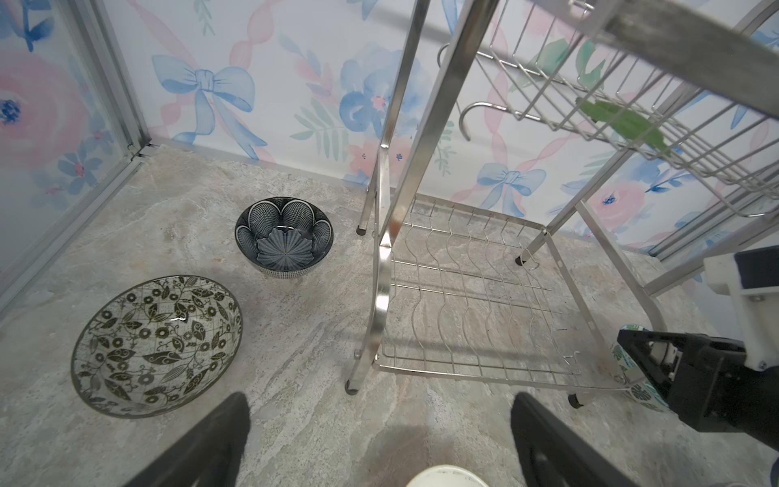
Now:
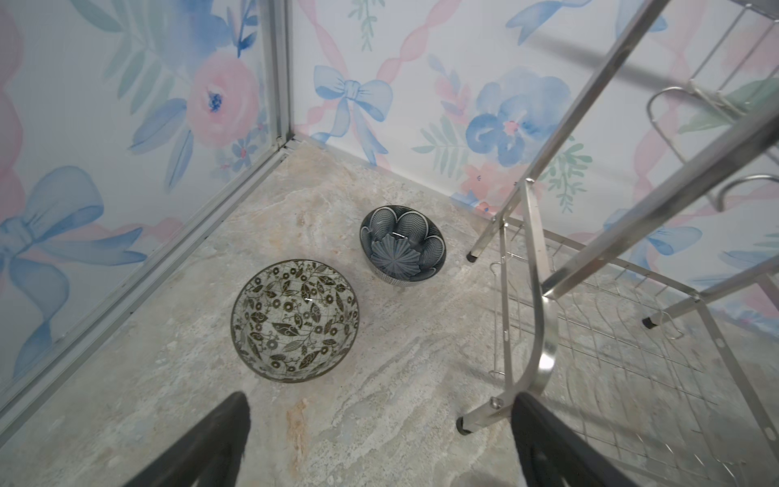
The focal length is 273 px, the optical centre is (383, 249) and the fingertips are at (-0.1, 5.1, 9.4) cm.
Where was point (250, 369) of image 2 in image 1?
[112, 415]
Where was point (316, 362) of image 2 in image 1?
[204, 381]
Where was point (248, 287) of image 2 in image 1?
[92, 325]
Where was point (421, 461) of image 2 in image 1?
[336, 438]
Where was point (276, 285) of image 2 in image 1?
[137, 313]
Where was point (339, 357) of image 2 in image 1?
[223, 368]
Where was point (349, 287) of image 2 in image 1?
[227, 293]
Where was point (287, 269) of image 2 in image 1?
[147, 292]
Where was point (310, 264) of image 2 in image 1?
[176, 280]
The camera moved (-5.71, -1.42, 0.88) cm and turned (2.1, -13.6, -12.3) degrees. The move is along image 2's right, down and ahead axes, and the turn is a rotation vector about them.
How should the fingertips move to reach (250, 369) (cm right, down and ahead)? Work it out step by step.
Same point in image 1: (112, 415)
Lens distortion: small
With the camera's turn undone = (112, 415) rotated by (-2.1, 13.6, 12.3) degrees = (191, 351)
Parallax in x = 191 − 250 = -59 px
Pixels from centre = 191 − 383 = -192 px
Depth = (focal length × move right − pixels from centre × move ahead) ÷ parallax = (273 × (-5.71) − (-192) × 0.88) ÷ (-59) = (-1558.83 − (-168.96)) ÷ (-59) = -1389.87 ÷ (-59) = 23.6 cm
Right of the camera ≈ -11.5 cm
Down from the camera ≈ 9.7 cm
From the fingertips = (right, down, depth) − fingertips = (-11.5, 9.7, 23.6) − (-0.1, 5.1, 9.4) = (-11.4, 4.6, 14.2) cm
Would the fingertips close on that exact spot? no
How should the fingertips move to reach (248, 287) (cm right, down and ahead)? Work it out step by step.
Same point in image 1: (92, 325)
Lens distortion: small
With the camera's turn undone = (92, 325) rotated by (-2.1, 13.6, 12.3) degrees = (195, 274)
Parallax in x = 195 − 248 = -53 px
Pixels from centre = 195 − 383 = -188 px
Depth = (focal length × move right − pixels from centre × move ahead) ÷ parallax = (273 × (-5.71) − (-188) × 0.88) ÷ (-53) = (-1558.83 − (-165.44)) ÷ (-53) = -1393.39 ÷ (-53) = 26.3 cm
Right of the camera ≈ -13.1 cm
Down from the camera ≈ 3.5 cm
From the fingertips = (right, down, depth) − fingertips = (-13.1, 3.5, 26.3) − (-0.1, 5.1, 9.4) = (-13.0, -1.6, 16.9) cm
Would the fingertips close on that exact spot? no
